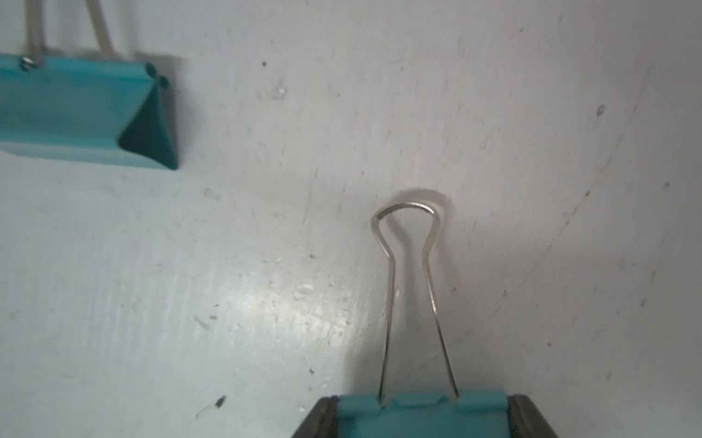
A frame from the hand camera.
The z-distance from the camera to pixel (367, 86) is 88 mm.
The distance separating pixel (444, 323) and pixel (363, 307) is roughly 25 mm.
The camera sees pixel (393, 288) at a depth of 92 mm.
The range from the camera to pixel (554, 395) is 84 mm.
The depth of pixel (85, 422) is 119 mm.
